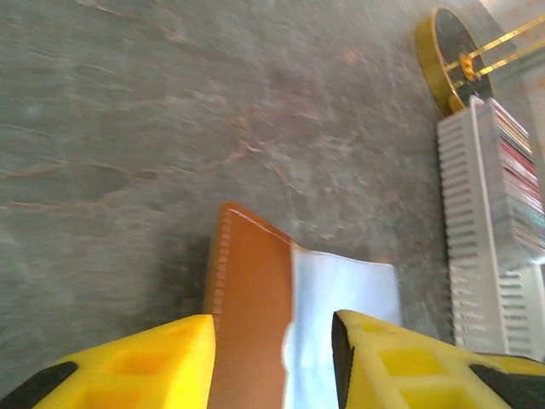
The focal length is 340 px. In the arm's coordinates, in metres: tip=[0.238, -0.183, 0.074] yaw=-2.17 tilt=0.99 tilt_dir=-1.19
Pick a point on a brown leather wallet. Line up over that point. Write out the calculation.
Brown leather wallet: pixel (249, 285)
Where the gripper would land: (217, 326)
Offset right in the picture ≈ 0.016 m
Offset up in the picture ≈ 0.014 m
Picture right, in the arm's axes = (cos(yaw), sin(yaw)) = (cos(-2.17), sin(-2.17)) = (-0.564, -0.826)
Picture up, in the arm's axes = (-sin(yaw), cos(yaw)) = (0.826, -0.564)
Move = offset right · picture right + offset up · picture up = 0.016 · (-0.564, -0.826) + 0.014 · (0.826, -0.564) = (0.003, -0.021) m
Goal = tip + move = (0.238, -0.183) + (0.003, -0.021) = (0.241, -0.204) m
Length of the move = √(0.003² + (-0.021)²) = 0.021 m
Lined up to begin with (within 0.02 m)? 0.021 ≥ 0.02, so no
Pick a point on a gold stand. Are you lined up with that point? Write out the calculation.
Gold stand: pixel (455, 78)
Where the gripper would land: (217, 326)
Offset right in the picture ≈ 0.287 m
Offset up in the picture ≈ 0.246 m
Picture right, in the arm's axes = (cos(yaw), sin(yaw)) = (cos(-2.17), sin(-2.17)) = (-0.564, -0.826)
Picture up, in the arm's axes = (-sin(yaw), cos(yaw)) = (0.826, -0.564)
Move = offset right · picture right + offset up · picture up = 0.287 · (-0.564, -0.826) + 0.246 · (0.826, -0.564) = (0.041, -0.376) m
Goal = tip + move = (0.238, -0.183) + (0.041, -0.376) = (0.279, -0.559) m
Length of the move = √(0.041² + (-0.376)²) = 0.378 m
Lined up (within 0.02 m)? 0.378 ≥ 0.02, so no
